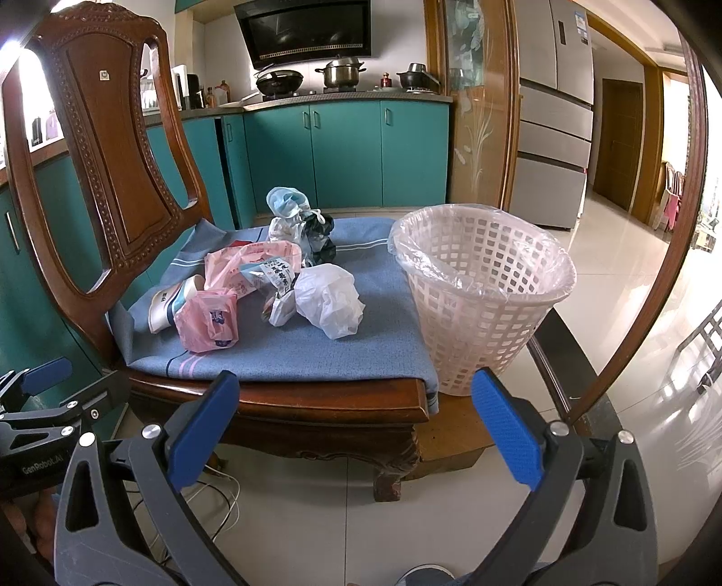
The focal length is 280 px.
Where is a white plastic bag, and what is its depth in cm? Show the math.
Location: (332, 300)
Endpoints: (300, 274), (360, 322)
Apparent size = sqrt((360 - 300)**2 + (322 - 274)**2) = 77 px
Actual size ~ 7.7 cm
Distance = focal length * actual size / apparent size = 280 * 7.7 / 77 = 28.0 cm
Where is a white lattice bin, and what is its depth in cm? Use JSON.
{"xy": [485, 289], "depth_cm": 26.8}
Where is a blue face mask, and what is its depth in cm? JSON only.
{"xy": [284, 201], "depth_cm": 39.6}
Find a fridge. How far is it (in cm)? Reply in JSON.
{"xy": [555, 113], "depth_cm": 111.7}
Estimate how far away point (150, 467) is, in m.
0.046
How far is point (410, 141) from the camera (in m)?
1.480
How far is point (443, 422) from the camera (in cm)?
40.9
